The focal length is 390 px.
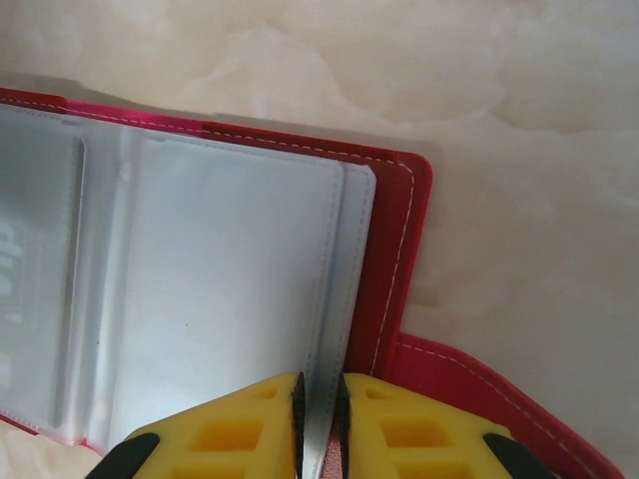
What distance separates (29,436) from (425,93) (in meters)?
0.16

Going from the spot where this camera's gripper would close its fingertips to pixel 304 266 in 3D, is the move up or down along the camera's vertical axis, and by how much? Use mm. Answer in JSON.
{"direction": "up", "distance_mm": 30}

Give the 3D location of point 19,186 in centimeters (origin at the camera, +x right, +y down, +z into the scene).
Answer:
(-8.5, -1.6, 11.0)

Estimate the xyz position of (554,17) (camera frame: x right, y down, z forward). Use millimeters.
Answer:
(48, -46, 79)

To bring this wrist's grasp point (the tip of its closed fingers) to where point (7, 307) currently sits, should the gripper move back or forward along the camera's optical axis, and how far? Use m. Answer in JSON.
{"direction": "forward", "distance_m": 0.023}

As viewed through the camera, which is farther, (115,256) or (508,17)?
(115,256)

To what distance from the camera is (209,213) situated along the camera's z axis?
9.4cm

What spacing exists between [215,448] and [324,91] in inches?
3.14

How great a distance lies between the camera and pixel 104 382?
0.356 ft

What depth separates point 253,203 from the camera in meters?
0.09

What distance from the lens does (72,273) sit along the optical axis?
107 mm

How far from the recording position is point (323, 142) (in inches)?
3.72

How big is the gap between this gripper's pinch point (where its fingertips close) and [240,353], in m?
0.02

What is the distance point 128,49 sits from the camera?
4.25 inches

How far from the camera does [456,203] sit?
0.288 feet

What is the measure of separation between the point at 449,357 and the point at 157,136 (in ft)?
0.29

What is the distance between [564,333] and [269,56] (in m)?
0.09

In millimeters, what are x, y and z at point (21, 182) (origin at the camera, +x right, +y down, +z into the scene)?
(-84, -17, 109)

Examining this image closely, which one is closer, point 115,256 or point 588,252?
point 588,252

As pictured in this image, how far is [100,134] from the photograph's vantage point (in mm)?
100

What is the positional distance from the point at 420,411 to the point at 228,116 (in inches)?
3.23

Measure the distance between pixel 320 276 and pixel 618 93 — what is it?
7.1 cm

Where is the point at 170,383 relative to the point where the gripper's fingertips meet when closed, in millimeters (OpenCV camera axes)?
(-40, 1, 9)

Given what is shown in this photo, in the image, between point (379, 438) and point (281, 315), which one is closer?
point (379, 438)

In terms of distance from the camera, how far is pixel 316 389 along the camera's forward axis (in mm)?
92
